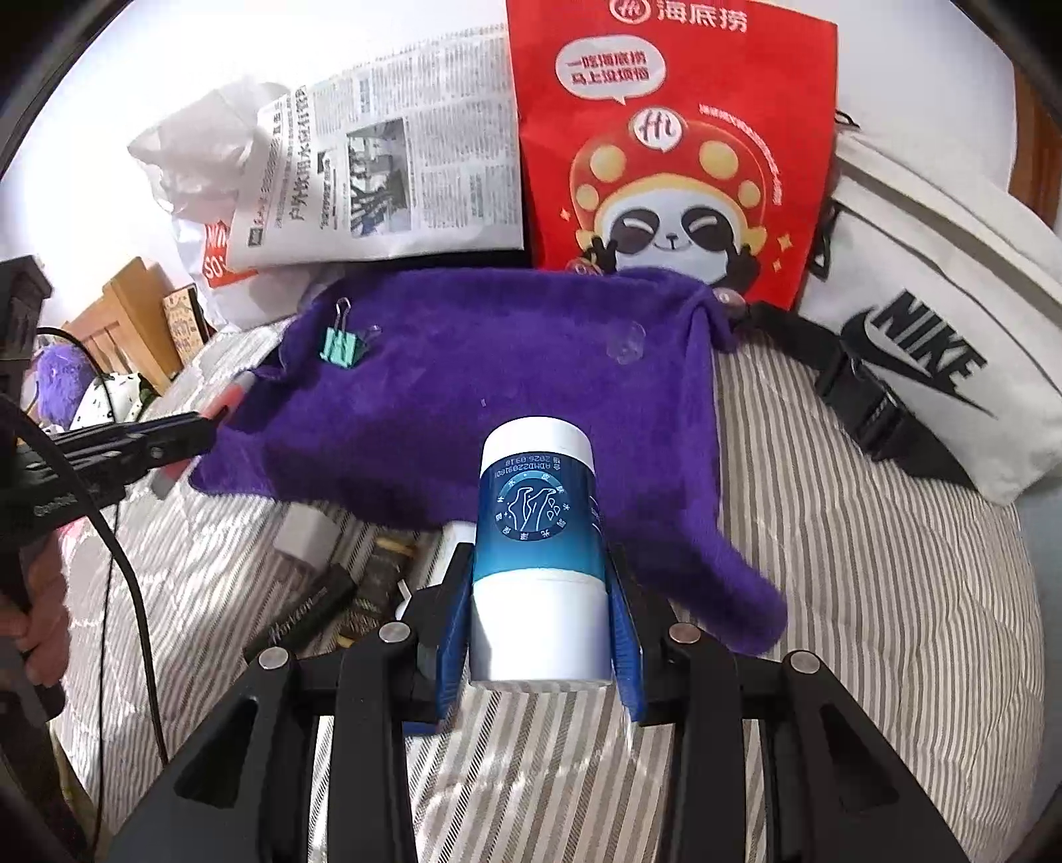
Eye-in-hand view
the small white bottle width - 3.1 centimetres
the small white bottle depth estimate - 8.4 centimetres
